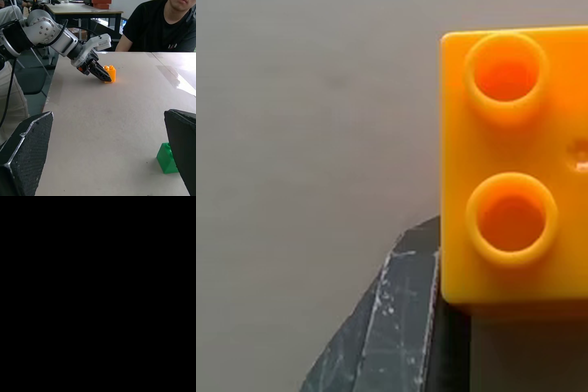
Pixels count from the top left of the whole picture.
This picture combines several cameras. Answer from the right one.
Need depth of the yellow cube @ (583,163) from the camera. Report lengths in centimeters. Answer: 7.0 centimeters
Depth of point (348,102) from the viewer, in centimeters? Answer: 11.2 centimeters
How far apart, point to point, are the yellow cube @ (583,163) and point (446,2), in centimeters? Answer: 5.4 centimeters
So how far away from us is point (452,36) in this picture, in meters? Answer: 0.077 meters
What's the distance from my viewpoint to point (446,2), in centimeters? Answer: 11.3 centimeters
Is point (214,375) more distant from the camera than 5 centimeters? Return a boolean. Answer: true
